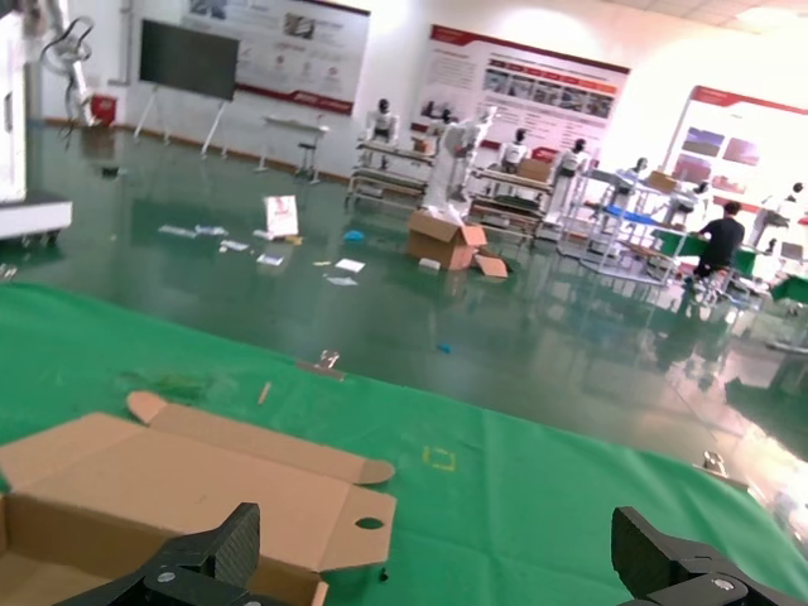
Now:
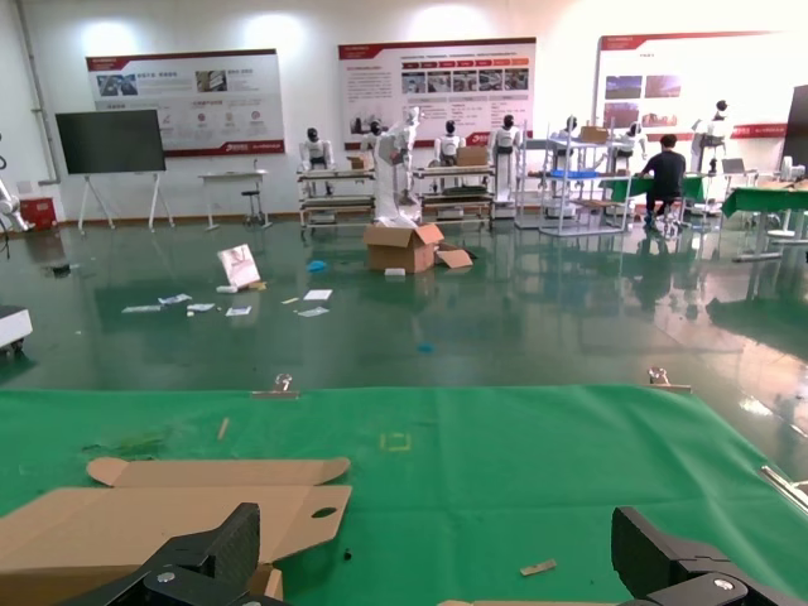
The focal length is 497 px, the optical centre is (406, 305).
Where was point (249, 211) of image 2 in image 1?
[301, 163]
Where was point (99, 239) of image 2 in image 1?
[150, 150]
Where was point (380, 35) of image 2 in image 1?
[477, 26]
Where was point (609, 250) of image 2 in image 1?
[642, 300]
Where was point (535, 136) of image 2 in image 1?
[601, 168]
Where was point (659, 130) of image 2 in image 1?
[726, 195]
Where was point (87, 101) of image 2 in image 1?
[175, 14]
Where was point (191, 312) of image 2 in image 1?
[224, 248]
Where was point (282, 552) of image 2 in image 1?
[329, 562]
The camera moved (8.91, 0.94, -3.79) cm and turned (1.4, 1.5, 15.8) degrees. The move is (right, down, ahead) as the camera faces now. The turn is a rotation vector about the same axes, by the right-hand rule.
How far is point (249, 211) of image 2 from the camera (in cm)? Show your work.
Match in image 1: (301, 163)
Lens distortion: small
Without the rotation = (301, 163) rotated by (-1.4, -1.5, -15.8) degrees = (255, 211)
Disparity in x = 255 - 249 = 6 px, too small to triangulate
Depth ≈ 713.8 cm
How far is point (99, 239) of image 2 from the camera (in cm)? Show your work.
Match in image 1: (150, 150)
Lens distortion: small
Without the rotation = (150, 150) rotated by (-1.4, -1.5, -15.8) degrees = (104, 239)
Disparity in x = 104 - 99 = 5 px, too small to triangulate
Depth ≈ 629.5 cm
